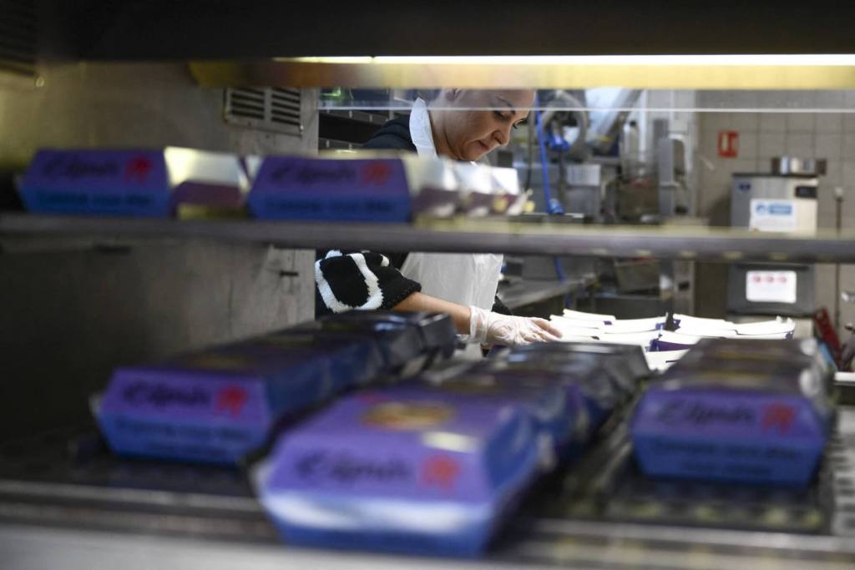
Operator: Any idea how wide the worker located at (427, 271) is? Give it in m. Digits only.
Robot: 0.44
